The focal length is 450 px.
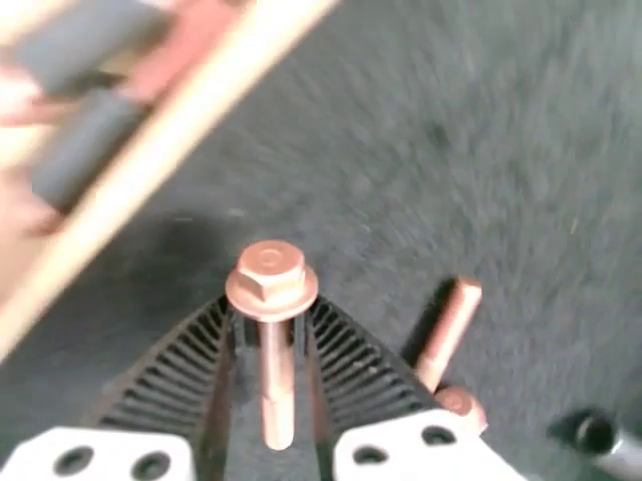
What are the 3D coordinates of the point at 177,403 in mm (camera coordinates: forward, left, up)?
(86, 27, -30)

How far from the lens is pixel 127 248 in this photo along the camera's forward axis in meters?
0.148

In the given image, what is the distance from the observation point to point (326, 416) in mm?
84

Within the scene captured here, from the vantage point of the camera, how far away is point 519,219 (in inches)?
5.71

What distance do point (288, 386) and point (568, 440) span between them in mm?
128

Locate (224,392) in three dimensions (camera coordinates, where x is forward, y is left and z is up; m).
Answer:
(0.099, 0.021, -0.033)

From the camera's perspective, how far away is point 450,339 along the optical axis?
160 mm

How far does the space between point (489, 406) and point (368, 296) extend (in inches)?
2.70

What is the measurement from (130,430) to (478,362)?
0.128 m

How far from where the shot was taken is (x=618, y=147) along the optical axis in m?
0.134

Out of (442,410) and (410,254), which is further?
(410,254)

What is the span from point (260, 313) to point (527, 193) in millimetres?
91

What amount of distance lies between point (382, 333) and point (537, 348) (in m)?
0.056

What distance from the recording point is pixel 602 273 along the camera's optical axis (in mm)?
152

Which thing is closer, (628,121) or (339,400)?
(339,400)

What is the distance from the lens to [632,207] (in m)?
0.142

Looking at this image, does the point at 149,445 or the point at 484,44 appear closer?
the point at 149,445

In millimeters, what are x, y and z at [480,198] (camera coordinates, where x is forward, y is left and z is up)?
(142, -50, 14)

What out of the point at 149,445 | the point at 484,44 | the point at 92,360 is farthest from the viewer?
the point at 92,360

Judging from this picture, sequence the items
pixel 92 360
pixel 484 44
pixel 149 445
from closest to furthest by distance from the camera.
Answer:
pixel 149 445
pixel 484 44
pixel 92 360

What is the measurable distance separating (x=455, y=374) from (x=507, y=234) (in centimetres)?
5.8

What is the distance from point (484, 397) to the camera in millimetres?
174

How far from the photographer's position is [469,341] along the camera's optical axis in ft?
0.539
